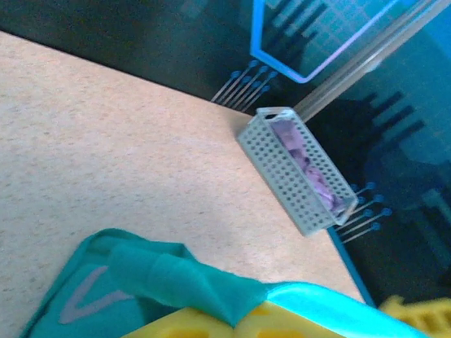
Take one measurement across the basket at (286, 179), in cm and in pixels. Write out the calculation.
Real size ~ 27.7 cm
Opposite edges: (257, 112), (336, 224)
Size in the image = sqrt((336 - 257)**2 + (224 - 112)**2) = 137 px
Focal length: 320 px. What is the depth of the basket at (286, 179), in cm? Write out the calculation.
Distance = focal length * real size / size in the image = 320 * 27.7 / 137 = 64.7 cm
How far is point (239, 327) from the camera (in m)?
0.071
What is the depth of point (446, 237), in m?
0.666
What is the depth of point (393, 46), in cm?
73.4
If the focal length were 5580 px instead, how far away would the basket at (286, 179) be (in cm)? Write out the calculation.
Distance = focal length * real size / size in the image = 5580 * 27.7 / 137 = 1128.2 cm
